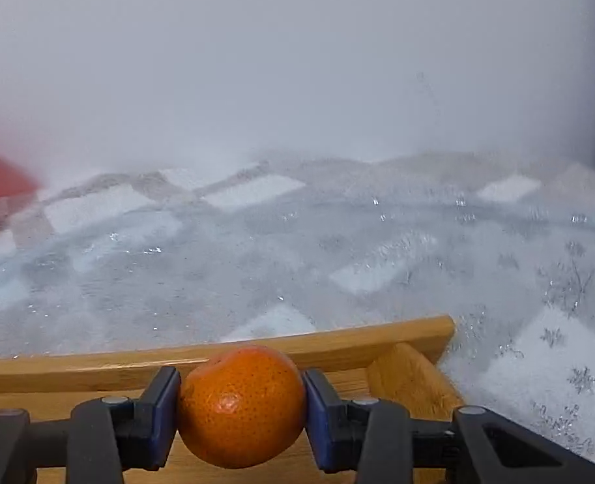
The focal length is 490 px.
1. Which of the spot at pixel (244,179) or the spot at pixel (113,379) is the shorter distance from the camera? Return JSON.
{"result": "spot at pixel (113,379)"}
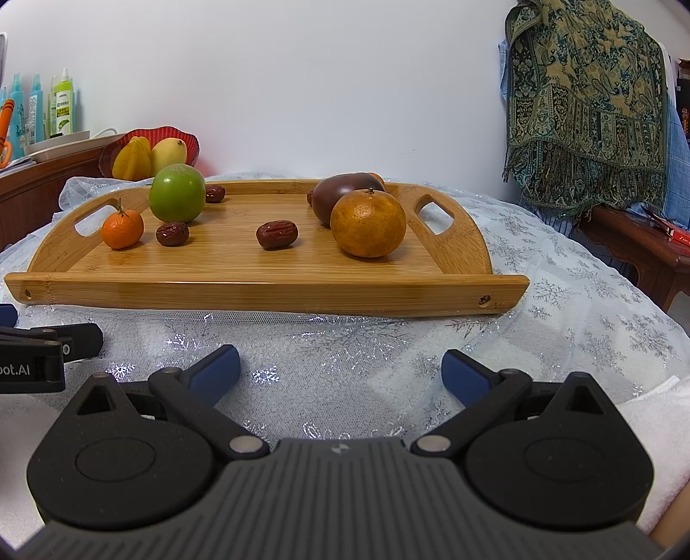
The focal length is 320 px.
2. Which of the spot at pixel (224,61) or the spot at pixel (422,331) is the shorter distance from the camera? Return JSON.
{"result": "spot at pixel (422,331)"}
